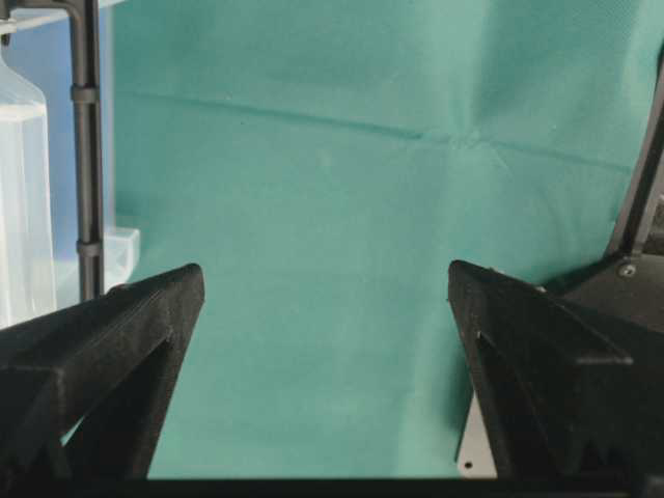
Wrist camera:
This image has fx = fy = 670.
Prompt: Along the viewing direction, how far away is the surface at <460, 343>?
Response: Approximately 39.0 cm.

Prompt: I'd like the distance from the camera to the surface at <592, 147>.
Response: Approximately 34.3 cm.

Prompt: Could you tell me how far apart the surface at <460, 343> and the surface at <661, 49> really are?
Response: Approximately 18.5 cm.

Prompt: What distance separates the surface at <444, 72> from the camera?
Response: Approximately 33.3 cm.

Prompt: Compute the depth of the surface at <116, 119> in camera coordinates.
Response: Approximately 34.8 cm.

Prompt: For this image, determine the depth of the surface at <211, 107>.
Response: Approximately 34.5 cm.

